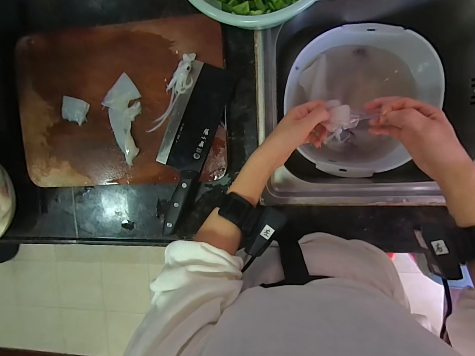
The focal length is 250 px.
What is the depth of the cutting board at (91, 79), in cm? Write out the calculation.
Endpoints: (15, 66), (224, 66)
Real span ≈ 37.3 cm
Span in the image = 224 - 15 = 209 px
Depth = focal length · real span / span in the image = 250 · 37.3 / 209 = 44.6 cm
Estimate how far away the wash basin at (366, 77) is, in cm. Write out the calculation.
Endpoints: (283, 100), (443, 100)
Real span ≈ 33.6 cm
Span in the image = 443 - 283 = 160 px
Depth = focal length · real span / span in the image = 250 · 33.6 / 160 = 52.5 cm
